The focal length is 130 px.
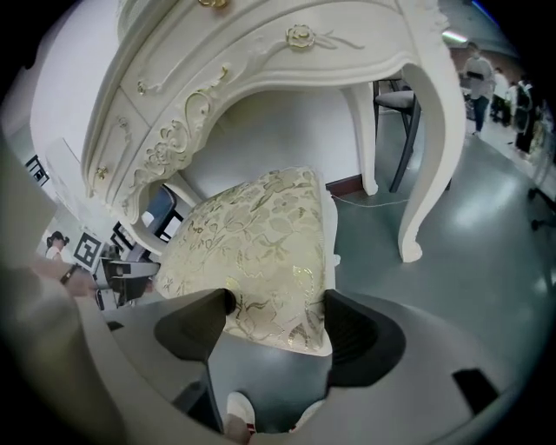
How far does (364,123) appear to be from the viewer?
0.362 metres

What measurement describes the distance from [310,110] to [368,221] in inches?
22.07

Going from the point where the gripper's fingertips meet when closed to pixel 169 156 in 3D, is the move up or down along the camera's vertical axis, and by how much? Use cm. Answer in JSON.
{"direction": "up", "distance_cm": 16.8}

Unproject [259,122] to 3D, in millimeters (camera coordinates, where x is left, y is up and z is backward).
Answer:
(69, 428, -469)

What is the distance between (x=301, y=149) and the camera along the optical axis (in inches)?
21.71

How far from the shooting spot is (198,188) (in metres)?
0.723

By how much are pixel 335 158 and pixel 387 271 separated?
1.834 feet

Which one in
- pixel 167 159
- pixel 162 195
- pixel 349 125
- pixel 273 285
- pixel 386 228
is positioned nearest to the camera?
pixel 273 285

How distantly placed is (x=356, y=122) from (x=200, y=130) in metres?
0.574

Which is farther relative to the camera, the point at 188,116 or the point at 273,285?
the point at 188,116

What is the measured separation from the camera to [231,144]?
0.540 m

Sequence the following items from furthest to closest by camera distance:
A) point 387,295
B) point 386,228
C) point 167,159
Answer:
point 386,228 > point 387,295 > point 167,159

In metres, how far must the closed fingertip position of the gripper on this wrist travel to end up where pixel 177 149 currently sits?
0.239

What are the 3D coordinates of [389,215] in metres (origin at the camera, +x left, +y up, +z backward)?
(-0.553, 0.046, -0.518)

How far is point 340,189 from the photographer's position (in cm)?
68.3

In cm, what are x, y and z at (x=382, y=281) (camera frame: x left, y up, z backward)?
(-43.2, -22.8, -41.8)

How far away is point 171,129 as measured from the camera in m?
0.141

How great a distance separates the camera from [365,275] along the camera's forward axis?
1.530 feet

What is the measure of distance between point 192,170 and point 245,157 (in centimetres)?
32.3

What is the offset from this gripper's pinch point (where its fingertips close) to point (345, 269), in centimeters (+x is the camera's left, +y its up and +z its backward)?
(-31.2, -14.5, -41.2)

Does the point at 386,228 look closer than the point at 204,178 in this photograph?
Yes

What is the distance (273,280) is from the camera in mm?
89

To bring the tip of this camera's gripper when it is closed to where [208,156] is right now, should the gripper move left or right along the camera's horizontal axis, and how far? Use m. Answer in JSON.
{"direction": "left", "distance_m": 0.337}

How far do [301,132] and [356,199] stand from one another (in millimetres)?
448

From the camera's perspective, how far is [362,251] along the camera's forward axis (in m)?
0.517

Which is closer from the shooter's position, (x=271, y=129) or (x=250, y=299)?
(x=250, y=299)

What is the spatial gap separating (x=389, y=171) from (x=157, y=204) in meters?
1.421
